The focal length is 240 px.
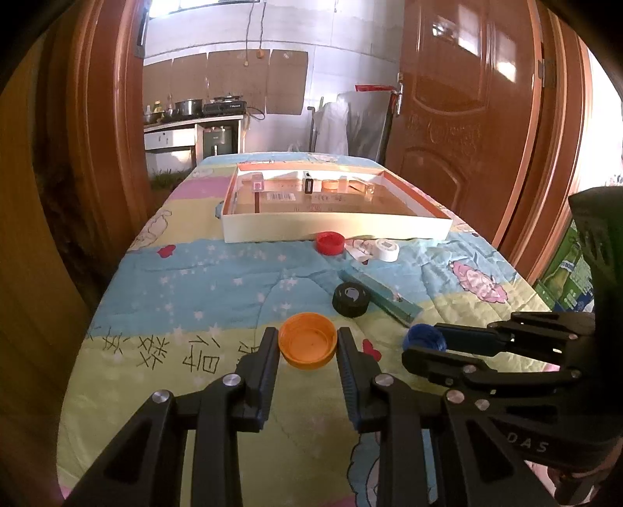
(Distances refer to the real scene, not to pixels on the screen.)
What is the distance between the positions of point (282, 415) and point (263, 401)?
2.27 inches

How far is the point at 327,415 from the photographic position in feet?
0.394

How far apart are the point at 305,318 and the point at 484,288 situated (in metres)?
0.233

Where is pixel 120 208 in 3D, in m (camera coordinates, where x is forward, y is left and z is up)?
(0.215, 0.227, 0.078)

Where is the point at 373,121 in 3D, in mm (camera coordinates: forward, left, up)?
(1381, -450, 1046)

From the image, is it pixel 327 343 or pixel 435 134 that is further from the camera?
pixel 435 134

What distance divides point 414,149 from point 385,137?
0.362 metres

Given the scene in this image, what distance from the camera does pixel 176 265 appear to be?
208mm

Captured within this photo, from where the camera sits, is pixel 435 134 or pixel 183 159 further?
pixel 183 159

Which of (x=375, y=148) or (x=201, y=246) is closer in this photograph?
(x=201, y=246)

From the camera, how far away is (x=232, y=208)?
0.297 metres

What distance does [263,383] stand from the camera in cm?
7.9

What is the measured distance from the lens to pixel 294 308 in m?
0.184

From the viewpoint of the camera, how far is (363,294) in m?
0.187

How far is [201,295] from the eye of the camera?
0.595 feet

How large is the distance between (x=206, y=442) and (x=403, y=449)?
0.172 feet

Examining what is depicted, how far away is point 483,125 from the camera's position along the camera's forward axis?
482 mm
